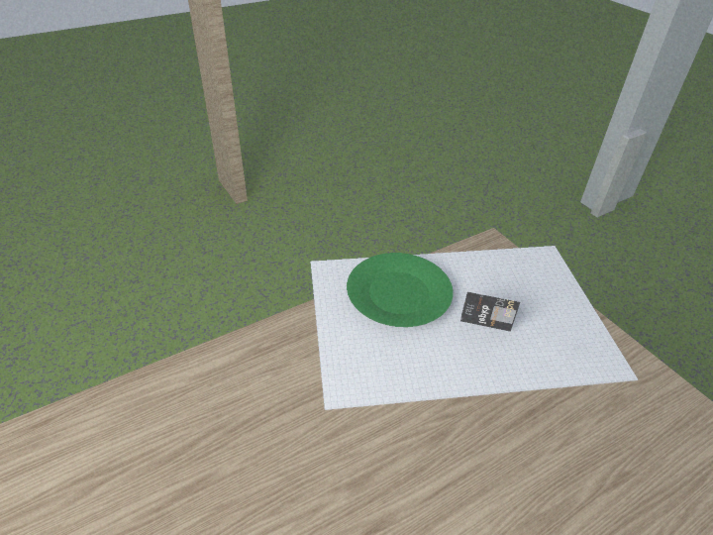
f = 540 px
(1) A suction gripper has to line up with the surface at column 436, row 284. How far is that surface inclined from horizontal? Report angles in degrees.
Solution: 19
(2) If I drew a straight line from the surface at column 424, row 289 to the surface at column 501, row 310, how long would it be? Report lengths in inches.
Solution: 5.3
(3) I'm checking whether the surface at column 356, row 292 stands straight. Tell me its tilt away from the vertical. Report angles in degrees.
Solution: 76
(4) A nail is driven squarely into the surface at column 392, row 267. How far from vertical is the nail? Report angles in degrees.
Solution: 22
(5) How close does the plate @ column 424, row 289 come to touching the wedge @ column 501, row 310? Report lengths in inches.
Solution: 0.8
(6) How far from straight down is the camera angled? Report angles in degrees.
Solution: 48
